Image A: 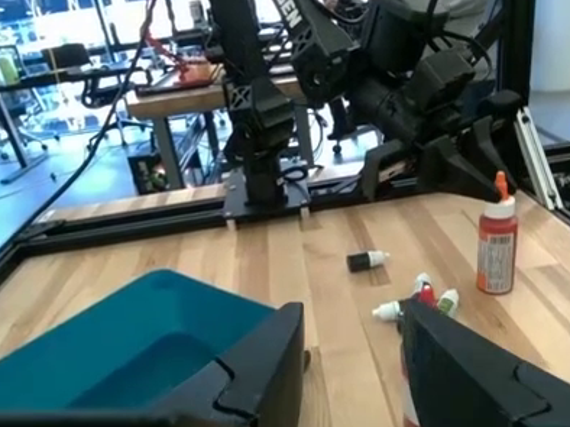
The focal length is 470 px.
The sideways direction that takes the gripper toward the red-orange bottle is right.
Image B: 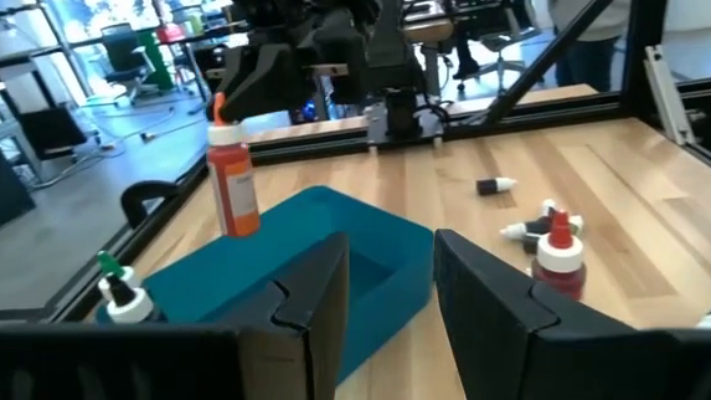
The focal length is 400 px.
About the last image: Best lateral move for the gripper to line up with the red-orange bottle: left.
